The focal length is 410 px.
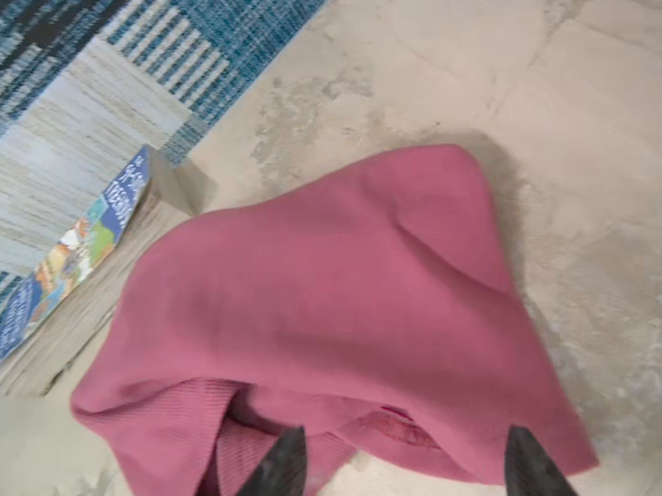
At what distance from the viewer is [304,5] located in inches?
19.47

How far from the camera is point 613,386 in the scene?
0.151 m

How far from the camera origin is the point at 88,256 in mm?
396

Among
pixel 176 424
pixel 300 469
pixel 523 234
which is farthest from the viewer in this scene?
pixel 176 424

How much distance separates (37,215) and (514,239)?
1.656 feet

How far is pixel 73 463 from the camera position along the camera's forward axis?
34.4 cm

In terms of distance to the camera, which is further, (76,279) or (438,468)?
(76,279)

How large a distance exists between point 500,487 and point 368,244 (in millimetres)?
114

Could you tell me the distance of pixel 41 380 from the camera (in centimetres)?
39.6

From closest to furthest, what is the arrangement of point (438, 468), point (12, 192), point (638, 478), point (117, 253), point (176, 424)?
point (638, 478) < point (438, 468) < point (176, 424) < point (117, 253) < point (12, 192)

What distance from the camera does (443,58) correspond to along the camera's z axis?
28.3 centimetres

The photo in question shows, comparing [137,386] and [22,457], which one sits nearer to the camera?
[137,386]

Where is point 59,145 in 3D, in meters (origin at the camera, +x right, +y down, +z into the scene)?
(-0.270, -0.101, 0.472)

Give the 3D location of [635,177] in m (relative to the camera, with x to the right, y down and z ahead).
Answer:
(0.148, -0.032, 0.173)

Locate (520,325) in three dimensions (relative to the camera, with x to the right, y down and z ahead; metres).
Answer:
(0.083, 0.032, 0.168)

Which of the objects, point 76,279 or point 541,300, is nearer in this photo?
point 541,300

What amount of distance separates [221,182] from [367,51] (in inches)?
6.65

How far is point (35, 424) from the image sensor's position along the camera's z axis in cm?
39.7

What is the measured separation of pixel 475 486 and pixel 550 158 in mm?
156

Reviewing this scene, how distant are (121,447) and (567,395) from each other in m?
0.242

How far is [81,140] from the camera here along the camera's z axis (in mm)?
477

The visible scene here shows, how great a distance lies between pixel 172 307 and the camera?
23.6cm

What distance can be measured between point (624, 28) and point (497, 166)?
0.351 ft
